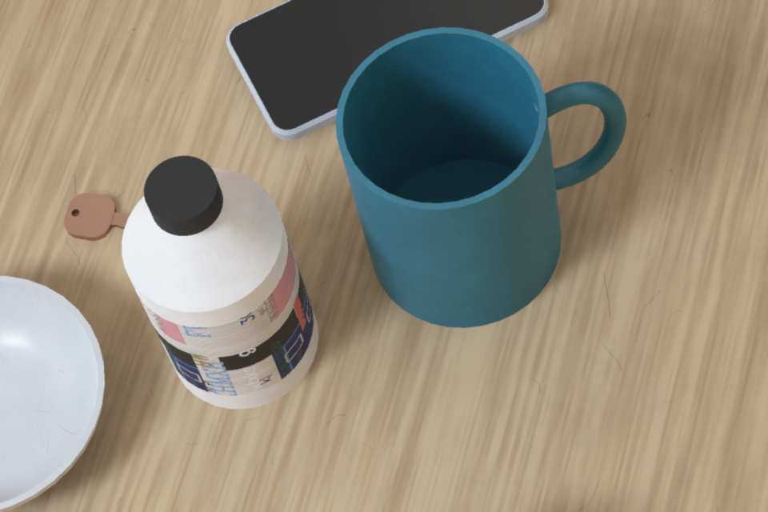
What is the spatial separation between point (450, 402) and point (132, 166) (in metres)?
0.201

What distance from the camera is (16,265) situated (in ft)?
3.461

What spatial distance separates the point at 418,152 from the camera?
1.031m

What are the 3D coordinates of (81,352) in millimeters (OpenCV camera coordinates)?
(-137, 44, 1009)

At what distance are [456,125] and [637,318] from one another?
0.395 feet

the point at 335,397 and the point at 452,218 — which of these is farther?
the point at 335,397

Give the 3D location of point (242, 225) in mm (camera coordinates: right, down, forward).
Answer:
(-58, -13, 914)

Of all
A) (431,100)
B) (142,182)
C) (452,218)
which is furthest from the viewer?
(142,182)

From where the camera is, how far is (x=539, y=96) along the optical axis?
3.055 ft

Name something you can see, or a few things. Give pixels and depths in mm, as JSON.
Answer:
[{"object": "phone", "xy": [334, 40], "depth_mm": 1081}, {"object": "key", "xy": [93, 217], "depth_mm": 1058}]

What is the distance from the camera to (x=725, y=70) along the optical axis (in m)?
1.056

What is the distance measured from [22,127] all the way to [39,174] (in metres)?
0.029

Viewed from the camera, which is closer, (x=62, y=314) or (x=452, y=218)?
(x=452, y=218)

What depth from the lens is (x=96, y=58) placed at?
1.104 meters

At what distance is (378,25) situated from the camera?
1082 millimetres

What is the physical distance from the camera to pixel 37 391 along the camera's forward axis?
101.8 centimetres

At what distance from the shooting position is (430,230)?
0.930m

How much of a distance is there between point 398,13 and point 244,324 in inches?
8.59
